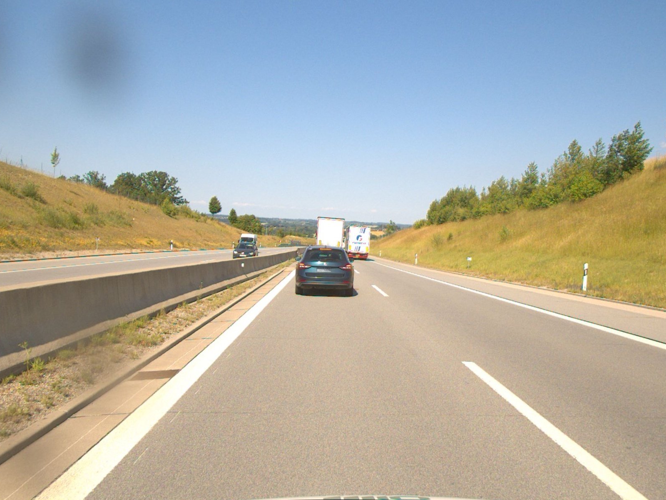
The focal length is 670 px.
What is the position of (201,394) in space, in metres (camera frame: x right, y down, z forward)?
(-1.38, 1.44, 7.05)

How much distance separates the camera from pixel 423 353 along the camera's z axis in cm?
986

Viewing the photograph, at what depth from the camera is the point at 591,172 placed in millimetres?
58882

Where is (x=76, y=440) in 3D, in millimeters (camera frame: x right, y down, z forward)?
(-2045, 1449, 5399)

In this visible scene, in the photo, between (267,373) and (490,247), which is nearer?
(267,373)

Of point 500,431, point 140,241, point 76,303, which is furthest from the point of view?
point 140,241

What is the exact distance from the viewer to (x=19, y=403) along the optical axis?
6207 mm

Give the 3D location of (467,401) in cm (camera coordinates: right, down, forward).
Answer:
(135, 144, 672)

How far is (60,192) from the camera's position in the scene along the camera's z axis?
7416 centimetres

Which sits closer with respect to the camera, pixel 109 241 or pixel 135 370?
pixel 135 370

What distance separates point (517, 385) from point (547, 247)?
36418 mm

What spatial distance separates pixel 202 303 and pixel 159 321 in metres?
3.87

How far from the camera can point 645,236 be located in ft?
106

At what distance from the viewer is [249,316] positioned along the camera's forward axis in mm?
14483

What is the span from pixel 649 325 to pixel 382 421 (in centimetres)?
1038

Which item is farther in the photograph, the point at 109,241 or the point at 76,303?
the point at 109,241

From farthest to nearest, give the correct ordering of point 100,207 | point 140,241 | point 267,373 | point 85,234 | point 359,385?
point 100,207
point 140,241
point 85,234
point 267,373
point 359,385

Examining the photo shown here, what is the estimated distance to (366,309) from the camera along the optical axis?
54.3 ft

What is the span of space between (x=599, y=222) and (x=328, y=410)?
3701 centimetres

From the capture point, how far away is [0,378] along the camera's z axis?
6.62 meters

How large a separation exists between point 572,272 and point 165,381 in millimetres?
27499

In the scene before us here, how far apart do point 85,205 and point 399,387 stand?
72.9 metres

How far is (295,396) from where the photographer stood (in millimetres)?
6864
